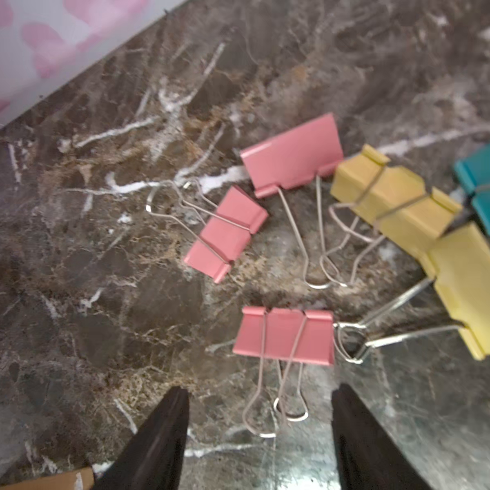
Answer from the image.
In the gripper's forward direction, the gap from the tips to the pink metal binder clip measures 1.8 in.
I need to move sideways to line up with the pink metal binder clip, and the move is 0.6 in to the right.
